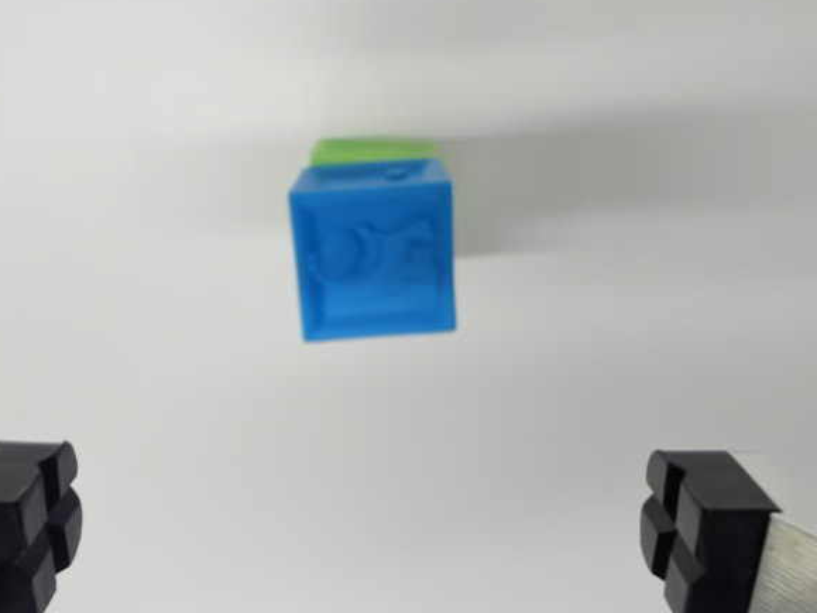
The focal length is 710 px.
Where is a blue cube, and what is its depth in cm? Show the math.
Location: (373, 223)
Opposite edges: (296, 254), (452, 243)
Size in the image = sqrt((452 - 296)^2 + (254 - 243)^2) = 156 px
Real size: about 5.2 cm
Depth = focal length * real size / size in the image = 710 * 5.2 / 156 = 23.7 cm
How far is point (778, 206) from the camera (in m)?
0.34
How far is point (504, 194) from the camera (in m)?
0.34
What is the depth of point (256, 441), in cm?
37.7
